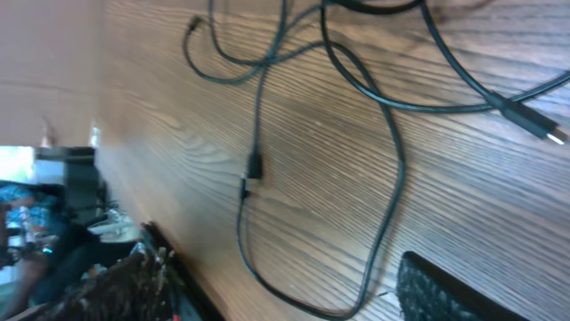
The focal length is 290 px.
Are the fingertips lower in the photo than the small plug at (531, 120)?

Yes.

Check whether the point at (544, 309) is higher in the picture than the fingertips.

No.

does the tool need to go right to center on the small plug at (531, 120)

yes

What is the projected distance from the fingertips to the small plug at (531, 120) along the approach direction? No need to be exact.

Something like 0.08 metres.

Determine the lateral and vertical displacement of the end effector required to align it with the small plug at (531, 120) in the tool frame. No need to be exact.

It's 0.13 metres to the right and 0.03 metres up.

